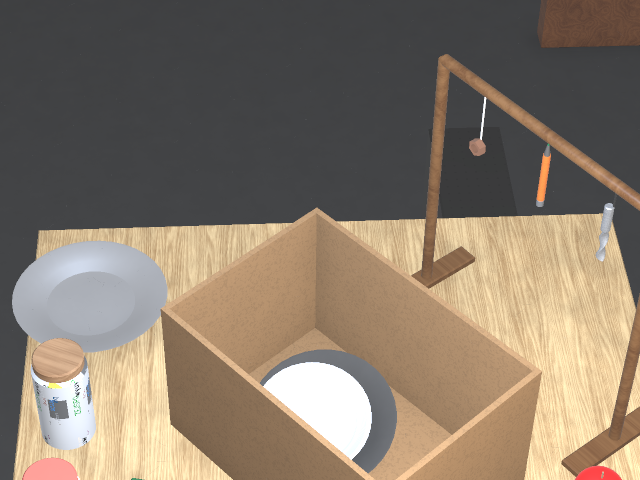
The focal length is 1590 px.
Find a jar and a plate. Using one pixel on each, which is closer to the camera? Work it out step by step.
Jar: pixel (63, 393), depth ~ 194.9 cm
Plate: pixel (90, 295), depth ~ 222.2 cm
Comparison: 194.9 < 222.2
Closer to the camera: jar
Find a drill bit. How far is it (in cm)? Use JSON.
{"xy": [605, 230], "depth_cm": 185.5}
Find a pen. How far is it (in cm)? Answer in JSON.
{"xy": [543, 177], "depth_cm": 191.3}
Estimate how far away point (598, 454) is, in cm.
202.2
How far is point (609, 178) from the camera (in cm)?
181.2
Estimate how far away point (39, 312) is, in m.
2.19
